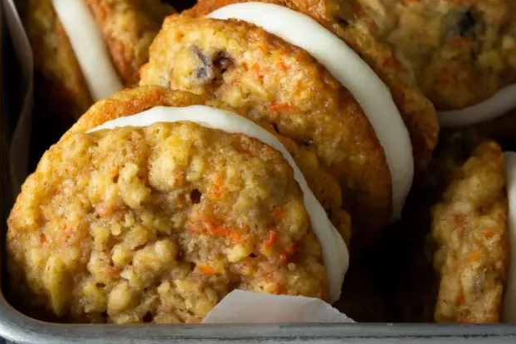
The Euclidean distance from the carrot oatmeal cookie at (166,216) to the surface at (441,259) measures 3 inches.
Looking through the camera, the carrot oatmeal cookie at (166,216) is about 15 inches away.
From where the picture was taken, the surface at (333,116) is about 15 inches away.
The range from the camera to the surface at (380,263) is 17 inches.
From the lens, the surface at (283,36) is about 15 inches away.
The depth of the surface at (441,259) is 16 inches.
